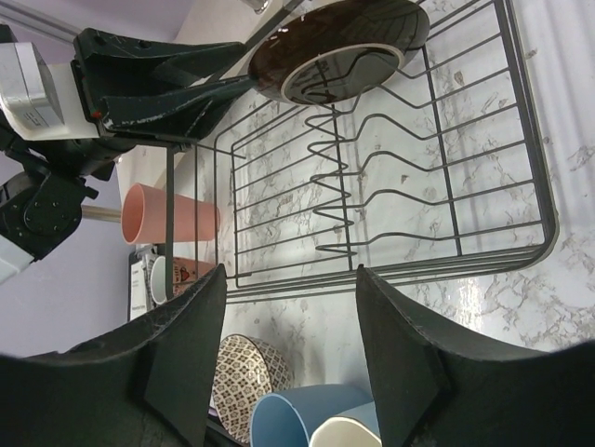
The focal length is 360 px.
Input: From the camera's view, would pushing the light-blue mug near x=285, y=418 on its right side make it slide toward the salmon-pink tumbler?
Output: yes
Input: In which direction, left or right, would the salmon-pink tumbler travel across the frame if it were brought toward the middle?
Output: right
